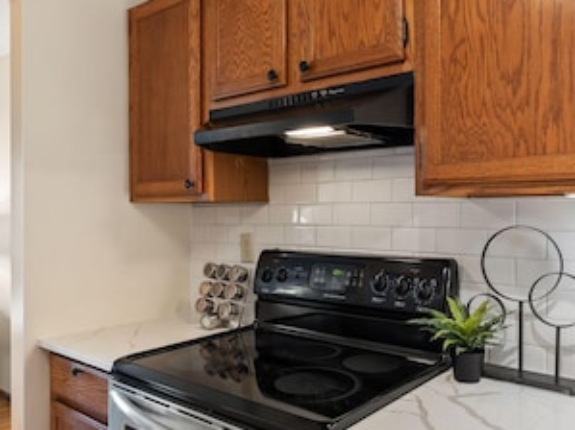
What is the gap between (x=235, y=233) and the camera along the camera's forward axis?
2.22 metres

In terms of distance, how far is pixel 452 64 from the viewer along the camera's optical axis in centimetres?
121

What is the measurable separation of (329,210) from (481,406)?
2.95 ft

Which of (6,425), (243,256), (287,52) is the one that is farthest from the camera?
(6,425)

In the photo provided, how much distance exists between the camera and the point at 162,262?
229 centimetres

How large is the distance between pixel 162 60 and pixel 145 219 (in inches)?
25.4

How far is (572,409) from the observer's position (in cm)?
113

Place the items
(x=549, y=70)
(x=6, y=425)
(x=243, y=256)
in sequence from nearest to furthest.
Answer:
(x=549, y=70) < (x=243, y=256) < (x=6, y=425)

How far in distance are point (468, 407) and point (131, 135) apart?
1605 millimetres

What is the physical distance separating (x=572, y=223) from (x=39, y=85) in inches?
69.5

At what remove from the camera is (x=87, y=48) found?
2048 mm

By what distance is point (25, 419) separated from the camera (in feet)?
6.10

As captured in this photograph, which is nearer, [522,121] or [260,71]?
[522,121]

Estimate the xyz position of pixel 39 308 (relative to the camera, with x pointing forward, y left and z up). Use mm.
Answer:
(1903, 857, -328)

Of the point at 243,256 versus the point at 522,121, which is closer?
the point at 522,121

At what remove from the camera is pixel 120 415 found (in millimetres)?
1527

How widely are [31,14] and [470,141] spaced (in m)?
1.56

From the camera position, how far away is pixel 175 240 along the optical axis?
236 centimetres

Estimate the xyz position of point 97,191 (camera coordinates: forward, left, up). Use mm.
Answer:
(2073, 717, 89)

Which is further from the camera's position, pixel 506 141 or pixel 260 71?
pixel 260 71

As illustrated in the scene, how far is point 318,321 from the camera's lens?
1.78 meters

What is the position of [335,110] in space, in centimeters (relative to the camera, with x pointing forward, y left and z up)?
(135, -13, 27)

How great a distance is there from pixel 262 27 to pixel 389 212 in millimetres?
707
